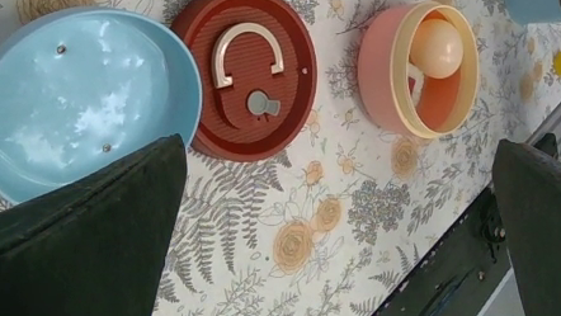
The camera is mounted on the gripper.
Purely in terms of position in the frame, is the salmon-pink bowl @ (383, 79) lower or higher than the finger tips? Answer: higher
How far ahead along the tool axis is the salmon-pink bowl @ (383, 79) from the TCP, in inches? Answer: approximately 7.9 inches
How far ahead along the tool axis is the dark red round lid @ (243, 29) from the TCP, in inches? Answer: approximately 6.9 inches
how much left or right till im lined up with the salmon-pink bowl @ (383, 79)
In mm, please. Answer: right: 30 millimeters
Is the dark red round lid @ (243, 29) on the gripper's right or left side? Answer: left
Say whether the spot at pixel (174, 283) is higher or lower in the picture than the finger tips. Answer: lower
